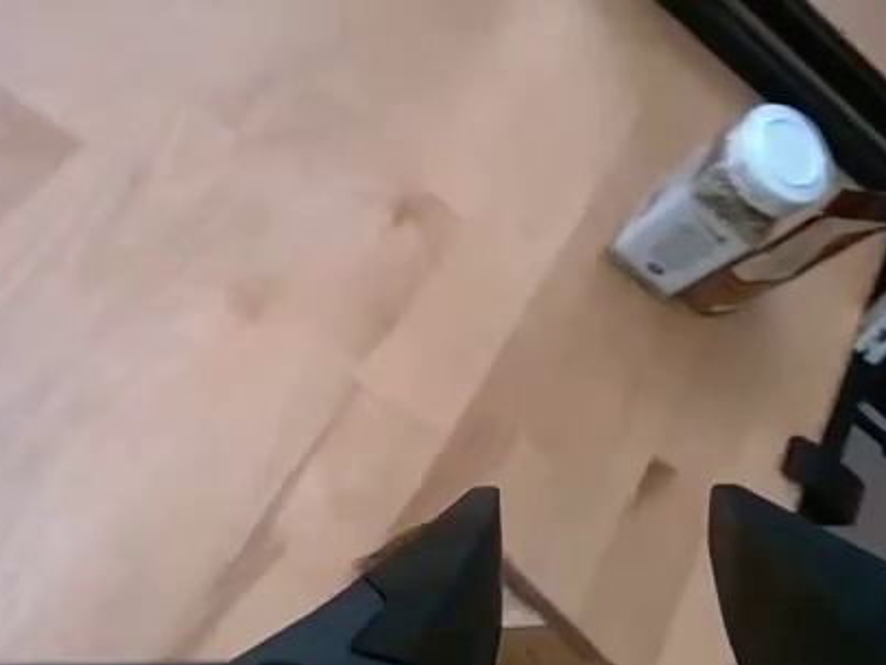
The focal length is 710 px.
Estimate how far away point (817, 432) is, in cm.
40.3
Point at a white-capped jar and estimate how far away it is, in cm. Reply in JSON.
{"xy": [751, 177], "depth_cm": 28.3}
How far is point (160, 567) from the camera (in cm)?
25.7
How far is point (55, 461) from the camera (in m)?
0.251
